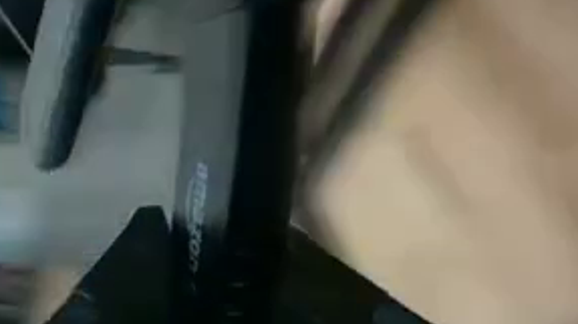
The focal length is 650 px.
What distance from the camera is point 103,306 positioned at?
70mm

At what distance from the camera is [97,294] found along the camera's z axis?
73mm

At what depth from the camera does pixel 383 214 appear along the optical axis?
1.870 ft

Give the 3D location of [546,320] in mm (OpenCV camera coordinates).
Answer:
(153, 96, 444)

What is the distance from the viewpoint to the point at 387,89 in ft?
1.826

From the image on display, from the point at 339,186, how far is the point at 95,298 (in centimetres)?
55.2

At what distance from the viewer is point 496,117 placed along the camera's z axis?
0.468 metres

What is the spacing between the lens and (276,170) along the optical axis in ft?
0.239

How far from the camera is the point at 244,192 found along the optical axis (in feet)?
0.242

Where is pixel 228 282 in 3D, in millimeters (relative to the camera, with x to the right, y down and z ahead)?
(-7, 14, 76)

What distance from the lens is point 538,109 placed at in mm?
441

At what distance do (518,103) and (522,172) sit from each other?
0.044 metres

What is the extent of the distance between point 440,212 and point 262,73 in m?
0.461

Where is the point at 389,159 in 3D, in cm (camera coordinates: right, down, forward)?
(7.8, -0.2, 55.9)

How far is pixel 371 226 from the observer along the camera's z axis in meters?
0.583

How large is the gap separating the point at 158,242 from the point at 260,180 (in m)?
0.025

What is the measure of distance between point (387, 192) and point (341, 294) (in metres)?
0.490
